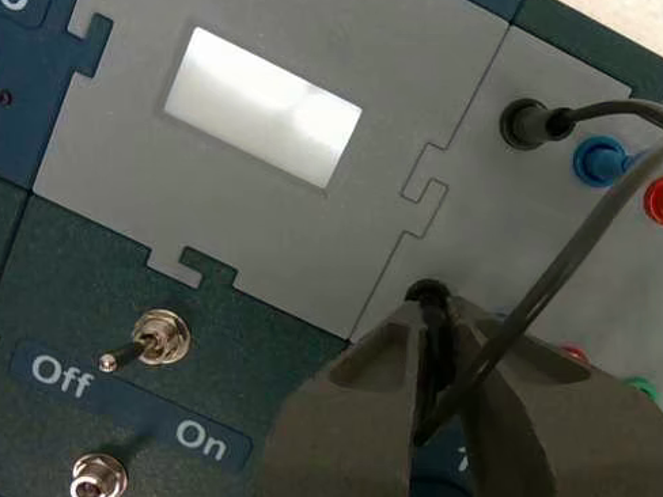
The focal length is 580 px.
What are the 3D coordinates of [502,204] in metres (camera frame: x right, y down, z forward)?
(0.048, -0.012, 0.157)

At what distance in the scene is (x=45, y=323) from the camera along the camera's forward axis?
18.5 centimetres

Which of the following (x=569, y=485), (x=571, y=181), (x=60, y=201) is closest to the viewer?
(x=569, y=485)

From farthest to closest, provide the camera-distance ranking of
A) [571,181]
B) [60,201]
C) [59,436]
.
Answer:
[59,436]
[60,201]
[571,181]

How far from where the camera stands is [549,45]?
0.14 meters

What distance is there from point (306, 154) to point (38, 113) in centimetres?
7.5

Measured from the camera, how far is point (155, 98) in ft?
0.53

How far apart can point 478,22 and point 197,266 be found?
0.10m

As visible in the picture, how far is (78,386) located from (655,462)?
0.554 feet

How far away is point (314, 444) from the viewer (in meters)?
0.07

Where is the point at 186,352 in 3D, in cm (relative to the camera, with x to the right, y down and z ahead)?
(-4.2, 3.1, 18.1)

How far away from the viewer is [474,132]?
0.502 ft

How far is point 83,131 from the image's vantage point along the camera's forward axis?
16.8cm

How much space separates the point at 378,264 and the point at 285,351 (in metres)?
0.04

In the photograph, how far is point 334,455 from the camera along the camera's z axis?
0.240 feet

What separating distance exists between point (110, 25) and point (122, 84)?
16mm

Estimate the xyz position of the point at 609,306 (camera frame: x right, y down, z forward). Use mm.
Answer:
(81, 17, 161)

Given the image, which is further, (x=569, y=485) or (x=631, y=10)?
(x=631, y=10)

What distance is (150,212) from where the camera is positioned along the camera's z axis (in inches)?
6.76

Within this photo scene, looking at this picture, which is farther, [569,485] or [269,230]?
[269,230]

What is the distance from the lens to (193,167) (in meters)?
0.17

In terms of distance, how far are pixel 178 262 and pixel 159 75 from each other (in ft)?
0.17
